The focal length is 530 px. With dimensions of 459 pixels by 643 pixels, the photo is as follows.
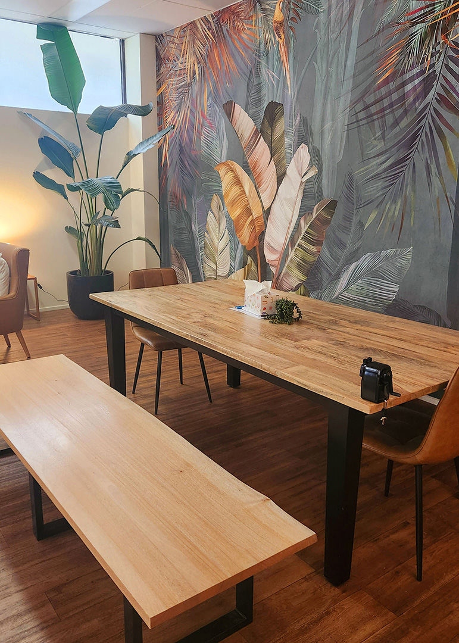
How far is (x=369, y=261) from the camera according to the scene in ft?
12.2

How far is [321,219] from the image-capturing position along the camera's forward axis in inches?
159

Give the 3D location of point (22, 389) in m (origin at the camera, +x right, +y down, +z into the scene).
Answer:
(-0.88, 0.29, 2.25)

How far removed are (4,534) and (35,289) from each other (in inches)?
142

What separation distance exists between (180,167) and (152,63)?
3.97ft

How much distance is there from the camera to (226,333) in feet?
7.56

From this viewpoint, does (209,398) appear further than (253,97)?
No

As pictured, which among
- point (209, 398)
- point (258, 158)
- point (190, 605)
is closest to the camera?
point (190, 605)

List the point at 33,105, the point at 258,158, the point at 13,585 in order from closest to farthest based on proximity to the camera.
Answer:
the point at 13,585, the point at 258,158, the point at 33,105

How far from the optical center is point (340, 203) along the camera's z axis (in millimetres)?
3859

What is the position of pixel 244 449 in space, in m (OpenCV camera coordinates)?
(0.08, 0.66, 2.75)

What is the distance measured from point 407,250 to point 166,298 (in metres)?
1.62

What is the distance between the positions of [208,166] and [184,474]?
407 cm

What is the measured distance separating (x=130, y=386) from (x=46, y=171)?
3.08 m

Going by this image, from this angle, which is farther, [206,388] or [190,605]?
[206,388]

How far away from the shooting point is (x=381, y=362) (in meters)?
1.93

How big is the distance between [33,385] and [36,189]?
387cm

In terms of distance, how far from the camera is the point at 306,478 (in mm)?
2463

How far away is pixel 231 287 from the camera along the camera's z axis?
3461 mm

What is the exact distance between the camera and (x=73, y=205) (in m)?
5.82

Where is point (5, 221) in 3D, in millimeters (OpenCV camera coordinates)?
(-2306, -1031, 5430)

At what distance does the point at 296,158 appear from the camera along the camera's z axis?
4.16 meters

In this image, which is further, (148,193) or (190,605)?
(148,193)
